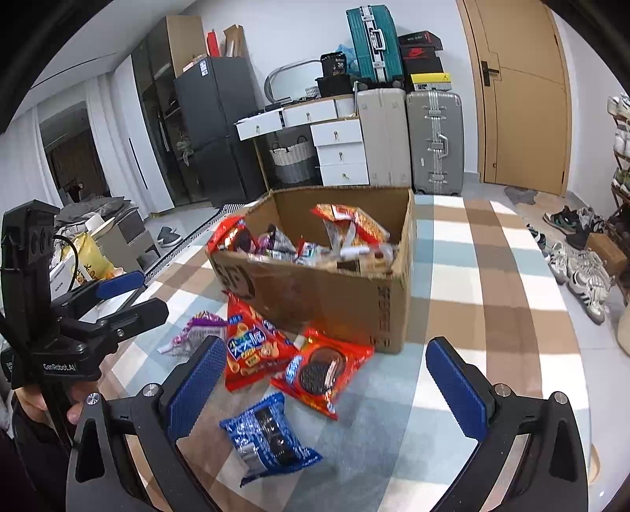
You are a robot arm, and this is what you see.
which one closer to camera, the point at (369, 370) or the point at (429, 467)?
the point at (429, 467)
How much distance lies between the point at (473, 123) and the point at (208, 175), point to point in metres? A rough figure will do.
2.4 m
Give me the range from the camera to the point at (473, 123). In metres, please. A rough figure will do.
1.4 m
